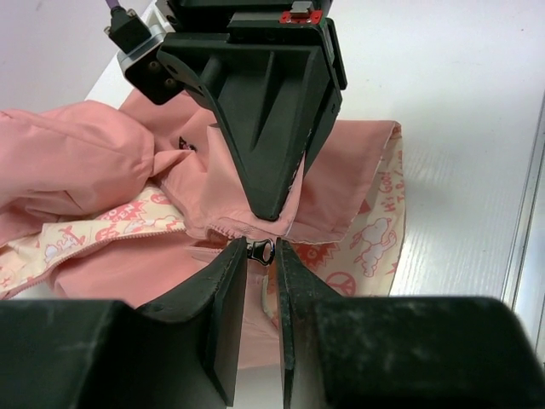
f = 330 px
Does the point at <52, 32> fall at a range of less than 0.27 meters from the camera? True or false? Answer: False.
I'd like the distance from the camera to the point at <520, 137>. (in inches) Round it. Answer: 13 inches.
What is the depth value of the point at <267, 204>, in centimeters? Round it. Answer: 15 centimeters.
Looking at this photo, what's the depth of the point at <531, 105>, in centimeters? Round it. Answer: 35 centimeters.
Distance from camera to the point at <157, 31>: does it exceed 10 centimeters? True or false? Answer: True.
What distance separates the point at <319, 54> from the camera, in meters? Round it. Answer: 0.16 meters.
